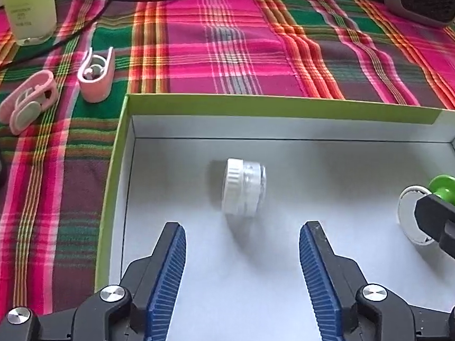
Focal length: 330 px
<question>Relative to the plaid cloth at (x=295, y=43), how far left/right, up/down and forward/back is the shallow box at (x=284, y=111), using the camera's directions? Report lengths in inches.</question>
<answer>left 0.9in, down 2.8in, back 3.4in</answer>
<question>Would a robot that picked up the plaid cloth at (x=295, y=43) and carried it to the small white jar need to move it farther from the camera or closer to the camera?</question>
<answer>closer</answer>
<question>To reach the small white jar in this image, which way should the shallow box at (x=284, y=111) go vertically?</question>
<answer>down</answer>
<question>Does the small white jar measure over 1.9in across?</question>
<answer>no</answer>
